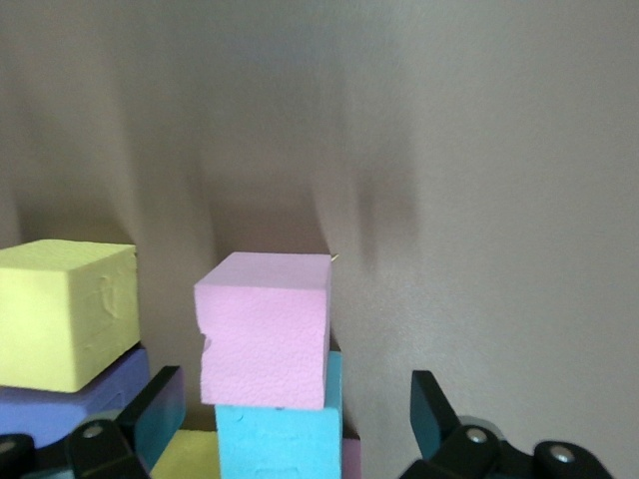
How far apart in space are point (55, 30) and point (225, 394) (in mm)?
218

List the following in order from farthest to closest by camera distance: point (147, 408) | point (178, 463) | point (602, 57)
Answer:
1. point (178, 463)
2. point (602, 57)
3. point (147, 408)

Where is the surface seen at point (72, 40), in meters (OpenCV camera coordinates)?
(-0.139, -0.113, 0.214)

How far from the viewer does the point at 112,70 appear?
215mm

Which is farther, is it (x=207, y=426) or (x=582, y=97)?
(x=207, y=426)

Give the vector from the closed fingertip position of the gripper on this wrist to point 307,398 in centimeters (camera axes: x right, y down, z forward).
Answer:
(0.3, 0.7, 0.8)

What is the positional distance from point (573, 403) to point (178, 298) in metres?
0.250

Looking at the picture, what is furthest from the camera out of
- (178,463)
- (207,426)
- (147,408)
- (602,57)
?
(207,426)

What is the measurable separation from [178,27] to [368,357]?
217mm

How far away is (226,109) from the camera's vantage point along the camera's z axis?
0.214m

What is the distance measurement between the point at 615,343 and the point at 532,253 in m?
0.074

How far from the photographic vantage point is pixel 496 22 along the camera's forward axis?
195 millimetres

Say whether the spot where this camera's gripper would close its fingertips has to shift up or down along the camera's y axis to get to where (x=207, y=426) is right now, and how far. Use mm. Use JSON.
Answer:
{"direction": "down", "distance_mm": 60}

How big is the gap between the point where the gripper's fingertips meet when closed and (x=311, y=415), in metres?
0.025

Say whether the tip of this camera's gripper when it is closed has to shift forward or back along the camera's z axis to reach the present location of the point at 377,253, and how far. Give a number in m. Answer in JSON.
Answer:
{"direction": "forward", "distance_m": 0.060}

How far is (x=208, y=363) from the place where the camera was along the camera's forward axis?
0.172m

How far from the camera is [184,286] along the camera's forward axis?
0.780 feet

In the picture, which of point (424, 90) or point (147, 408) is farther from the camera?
point (424, 90)

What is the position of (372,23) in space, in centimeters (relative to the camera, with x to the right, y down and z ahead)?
(2.6, -11.5, 20.0)

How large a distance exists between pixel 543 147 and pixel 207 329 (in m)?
0.194

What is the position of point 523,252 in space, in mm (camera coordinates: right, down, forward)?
(113, 5, 217)

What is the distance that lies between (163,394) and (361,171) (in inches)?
5.75

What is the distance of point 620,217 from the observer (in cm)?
20.9

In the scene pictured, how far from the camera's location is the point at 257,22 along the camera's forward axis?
0.670ft

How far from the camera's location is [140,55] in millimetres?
212

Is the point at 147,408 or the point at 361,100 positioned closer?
the point at 147,408

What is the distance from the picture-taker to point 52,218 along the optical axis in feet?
0.774
